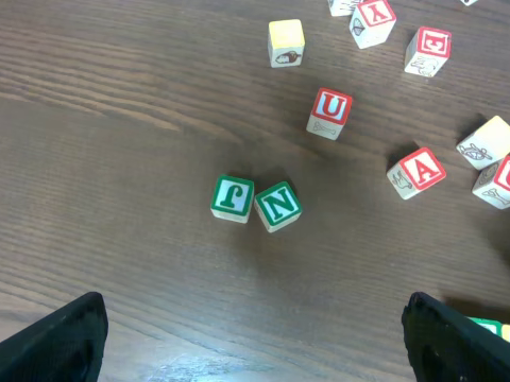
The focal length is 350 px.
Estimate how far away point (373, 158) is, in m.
0.32
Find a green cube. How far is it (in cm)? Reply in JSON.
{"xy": [276, 203], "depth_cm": 27.5}
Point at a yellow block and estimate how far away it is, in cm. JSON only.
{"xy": [286, 33], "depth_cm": 31.9}
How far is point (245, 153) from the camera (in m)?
0.32
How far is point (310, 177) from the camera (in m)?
0.31
